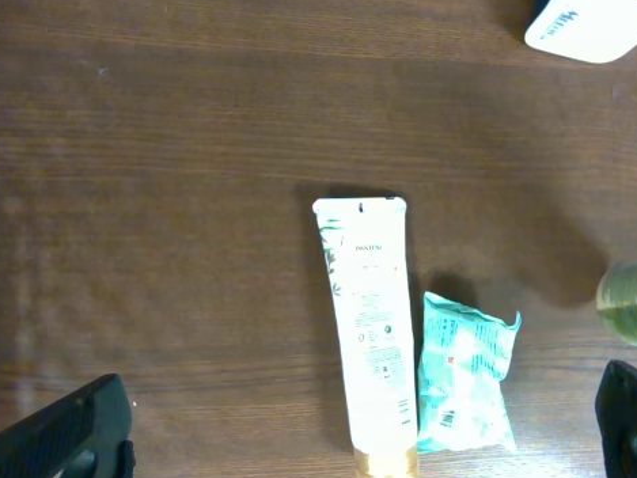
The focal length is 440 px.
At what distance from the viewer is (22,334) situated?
342 millimetres

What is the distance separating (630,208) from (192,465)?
430mm

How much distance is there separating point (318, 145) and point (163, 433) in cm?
25.5

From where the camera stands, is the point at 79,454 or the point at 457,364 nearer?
the point at 79,454

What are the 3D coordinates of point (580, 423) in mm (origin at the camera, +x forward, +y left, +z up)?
(86, -54, -38)

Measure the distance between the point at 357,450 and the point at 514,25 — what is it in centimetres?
37.4

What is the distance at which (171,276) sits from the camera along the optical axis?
0.350 metres

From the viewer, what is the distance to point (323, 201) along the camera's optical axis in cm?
33.9

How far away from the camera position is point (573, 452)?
0.363 meters

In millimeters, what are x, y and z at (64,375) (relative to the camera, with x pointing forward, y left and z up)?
(343, 189, -102)

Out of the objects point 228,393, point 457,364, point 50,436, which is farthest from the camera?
point 228,393

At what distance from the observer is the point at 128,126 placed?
1.153ft

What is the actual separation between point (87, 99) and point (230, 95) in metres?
0.107

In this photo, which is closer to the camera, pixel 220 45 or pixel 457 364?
pixel 457 364

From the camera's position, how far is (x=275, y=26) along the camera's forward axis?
36.0 cm

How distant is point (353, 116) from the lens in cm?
36.2

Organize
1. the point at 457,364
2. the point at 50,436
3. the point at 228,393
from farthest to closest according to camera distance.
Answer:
the point at 228,393 → the point at 457,364 → the point at 50,436

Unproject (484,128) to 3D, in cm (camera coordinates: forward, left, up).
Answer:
(36.7, -14.2, 9.5)

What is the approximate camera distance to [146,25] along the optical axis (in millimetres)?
354

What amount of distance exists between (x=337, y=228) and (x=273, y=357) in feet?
0.377

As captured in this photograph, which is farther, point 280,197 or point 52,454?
point 280,197

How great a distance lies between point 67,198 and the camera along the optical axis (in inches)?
13.68

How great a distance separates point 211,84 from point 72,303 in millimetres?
198
